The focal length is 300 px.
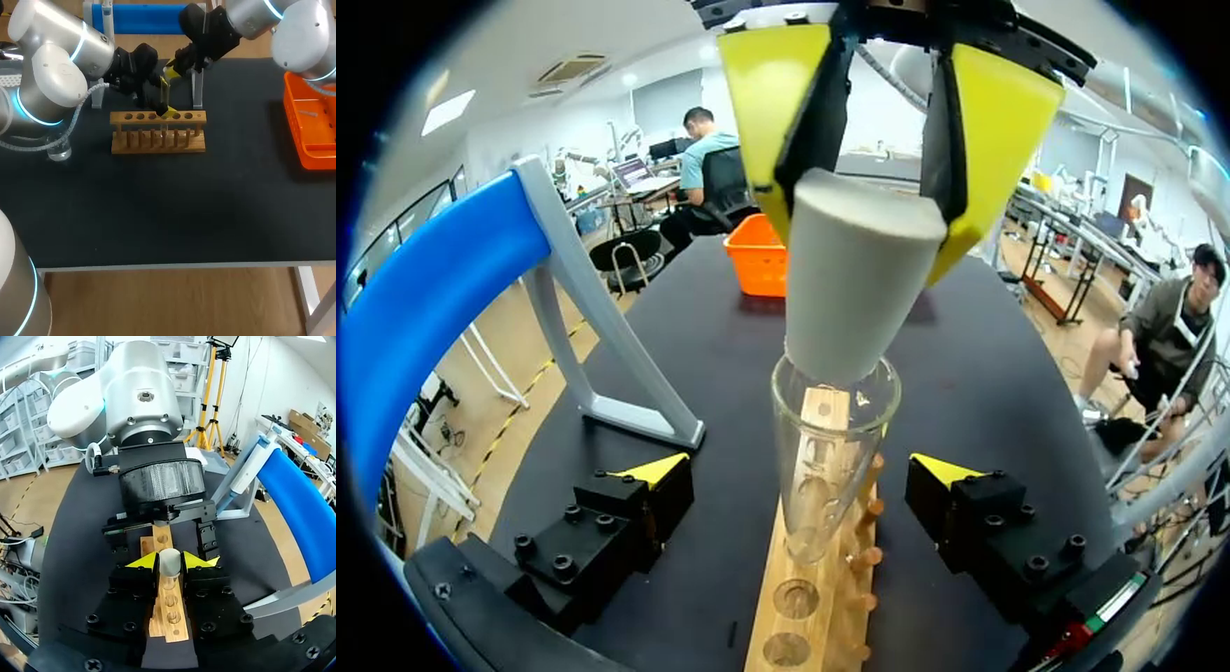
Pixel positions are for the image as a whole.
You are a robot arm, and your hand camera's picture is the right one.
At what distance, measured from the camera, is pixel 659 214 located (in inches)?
98.40

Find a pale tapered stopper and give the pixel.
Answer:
(849, 294)

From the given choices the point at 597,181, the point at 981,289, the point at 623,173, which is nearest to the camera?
the point at 981,289

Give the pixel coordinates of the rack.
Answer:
[802, 614]

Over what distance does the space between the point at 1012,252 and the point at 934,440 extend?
3.519 m

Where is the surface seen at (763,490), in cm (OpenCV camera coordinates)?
(-2.8, 11.8, 22.9)

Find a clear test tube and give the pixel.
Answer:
(829, 462)

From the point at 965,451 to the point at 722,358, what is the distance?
0.288 metres

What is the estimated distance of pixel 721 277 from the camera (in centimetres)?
49.5

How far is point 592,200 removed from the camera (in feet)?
6.777

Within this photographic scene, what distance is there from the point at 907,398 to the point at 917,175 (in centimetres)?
177.9

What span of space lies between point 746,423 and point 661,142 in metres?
6.213

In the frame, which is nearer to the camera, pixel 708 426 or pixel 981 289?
pixel 708 426

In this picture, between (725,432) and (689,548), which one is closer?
(689,548)

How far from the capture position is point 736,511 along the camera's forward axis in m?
0.216

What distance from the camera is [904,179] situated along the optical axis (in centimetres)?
139.0

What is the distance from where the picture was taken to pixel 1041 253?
1.814 m

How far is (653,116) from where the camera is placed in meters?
3.847

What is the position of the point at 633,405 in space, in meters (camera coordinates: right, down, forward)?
(-0.177, 0.059, 0.281)

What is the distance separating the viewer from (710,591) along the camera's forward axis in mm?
162
